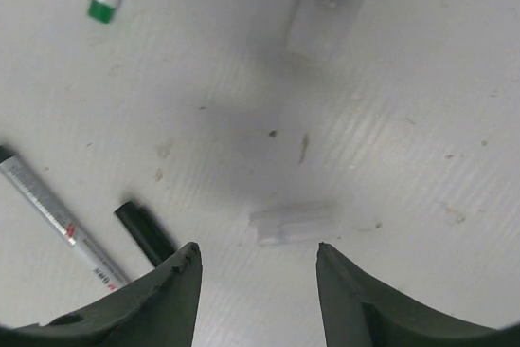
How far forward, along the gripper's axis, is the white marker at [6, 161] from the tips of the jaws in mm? 50 mm
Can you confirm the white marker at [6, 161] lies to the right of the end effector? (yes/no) no
